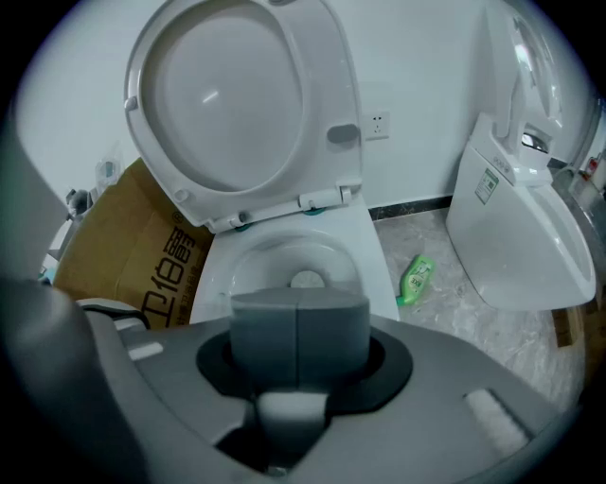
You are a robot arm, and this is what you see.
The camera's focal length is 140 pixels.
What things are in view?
Two toilets, a cardboard box, a green bottle, a wall socket, and a grey gripper.
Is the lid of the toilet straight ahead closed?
No, its lid is raised.
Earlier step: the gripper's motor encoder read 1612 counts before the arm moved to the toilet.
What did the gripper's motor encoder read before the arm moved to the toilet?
The motor encoder read 1612 counts.
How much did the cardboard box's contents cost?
Can't tell from the photo.
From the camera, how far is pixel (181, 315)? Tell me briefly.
It's 26.6 cm away.
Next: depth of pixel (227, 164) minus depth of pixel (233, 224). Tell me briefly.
-8.0 cm.
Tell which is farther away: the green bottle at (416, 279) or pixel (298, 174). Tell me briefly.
That's the green bottle at (416, 279).
